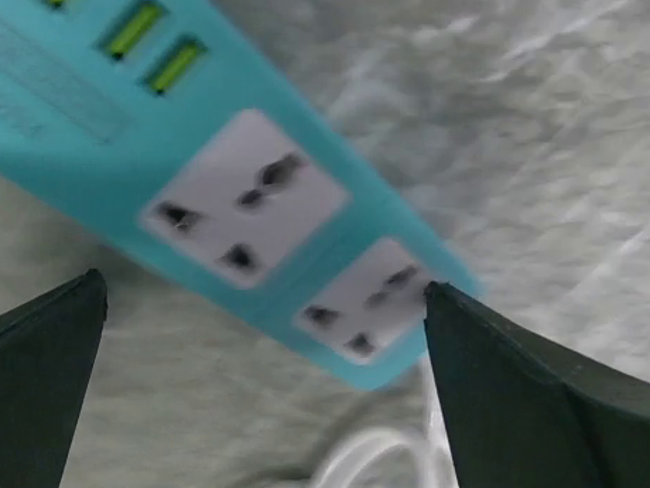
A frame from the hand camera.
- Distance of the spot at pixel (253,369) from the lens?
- It's 19.4 cm away.
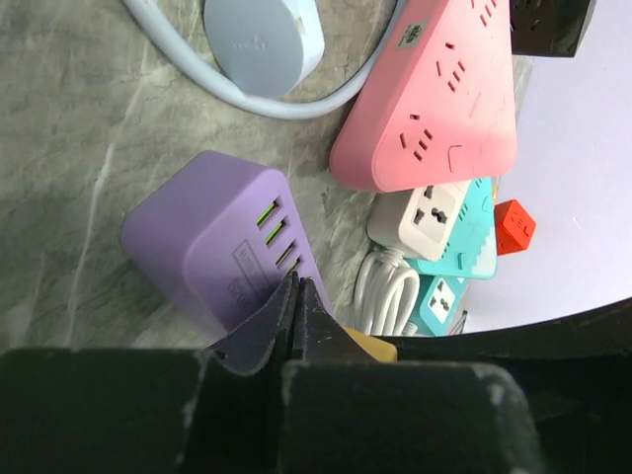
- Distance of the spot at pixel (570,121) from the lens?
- It's 64.9 cm away.
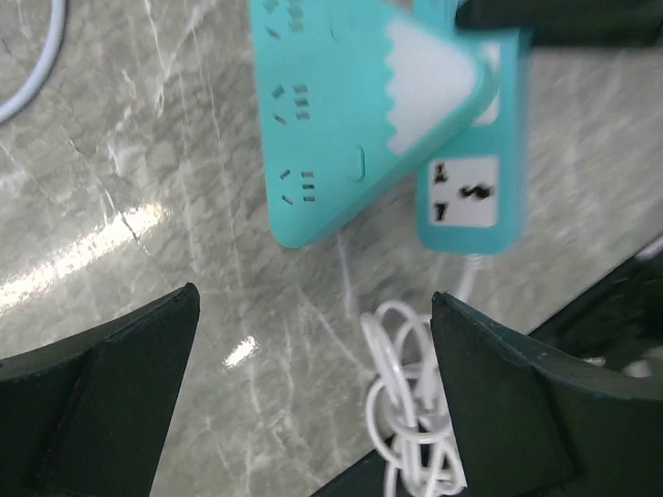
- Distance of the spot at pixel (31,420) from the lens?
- It's 6.7 cm away.
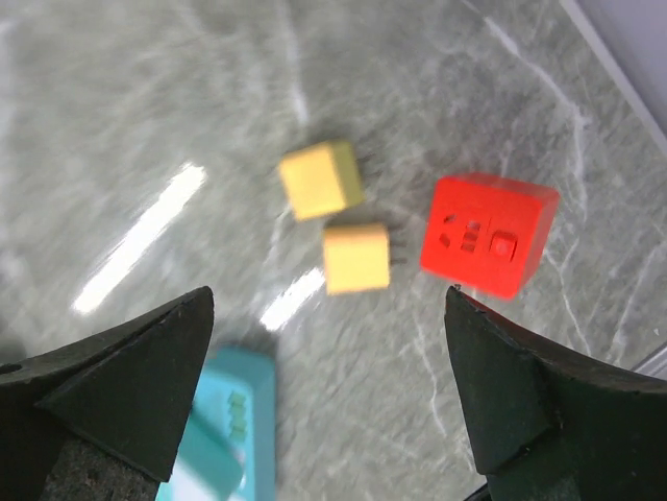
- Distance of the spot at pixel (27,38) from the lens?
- It's 23.0 cm away.
